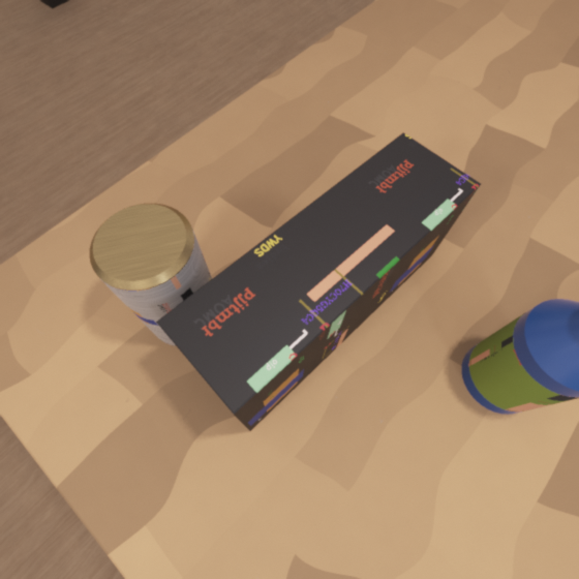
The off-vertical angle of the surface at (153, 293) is 0 degrees.
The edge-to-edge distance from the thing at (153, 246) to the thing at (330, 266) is 10 millimetres.
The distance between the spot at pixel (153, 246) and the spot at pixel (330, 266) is 114 millimetres.
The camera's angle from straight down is 26 degrees.
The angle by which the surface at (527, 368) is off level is 90 degrees.
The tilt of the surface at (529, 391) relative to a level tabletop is 90 degrees.
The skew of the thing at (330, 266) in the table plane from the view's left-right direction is 43 degrees.
